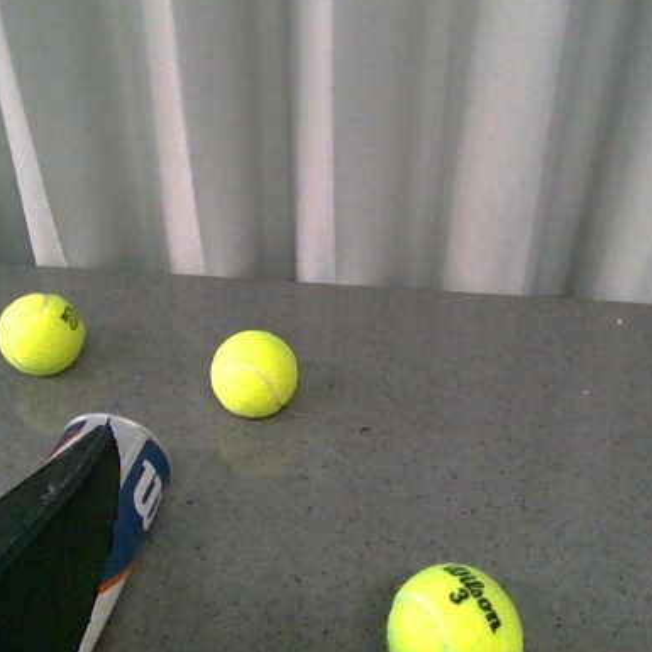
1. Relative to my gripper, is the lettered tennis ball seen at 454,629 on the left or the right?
right
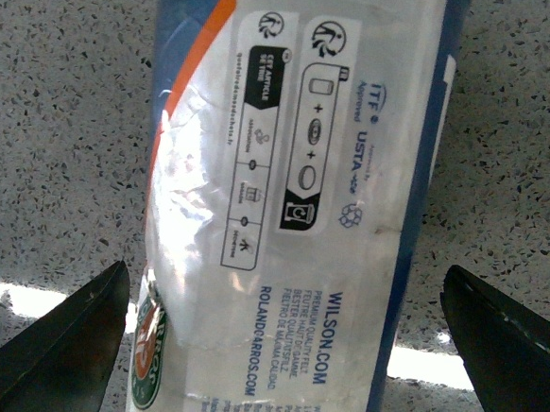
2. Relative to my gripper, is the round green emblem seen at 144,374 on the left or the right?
left
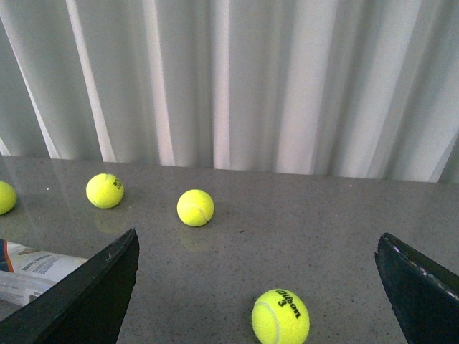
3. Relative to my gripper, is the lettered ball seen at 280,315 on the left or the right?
right
